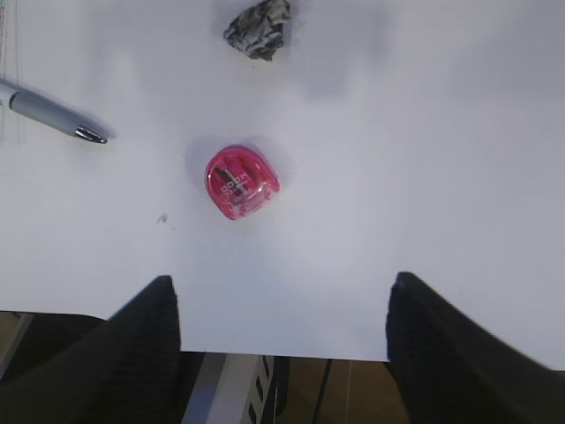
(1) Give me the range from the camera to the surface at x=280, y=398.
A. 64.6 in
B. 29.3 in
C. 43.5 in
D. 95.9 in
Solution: C
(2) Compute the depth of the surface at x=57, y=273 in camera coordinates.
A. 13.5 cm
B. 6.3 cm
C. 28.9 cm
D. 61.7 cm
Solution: C
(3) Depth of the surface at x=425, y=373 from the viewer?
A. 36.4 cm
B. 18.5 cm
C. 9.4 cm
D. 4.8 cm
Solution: C
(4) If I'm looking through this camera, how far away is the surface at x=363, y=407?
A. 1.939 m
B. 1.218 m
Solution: B
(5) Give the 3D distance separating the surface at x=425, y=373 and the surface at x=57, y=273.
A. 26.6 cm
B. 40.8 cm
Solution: A
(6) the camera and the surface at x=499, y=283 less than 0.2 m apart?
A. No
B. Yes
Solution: A
